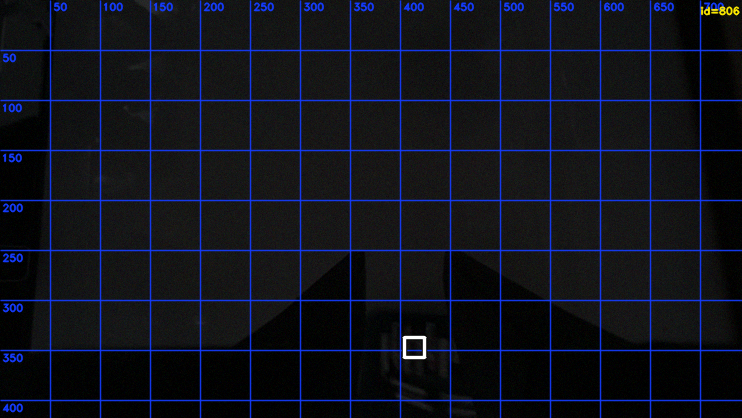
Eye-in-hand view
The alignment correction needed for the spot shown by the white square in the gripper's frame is 1.1 in right and 6.6 in down.
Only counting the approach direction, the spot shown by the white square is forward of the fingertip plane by 6.4 in.
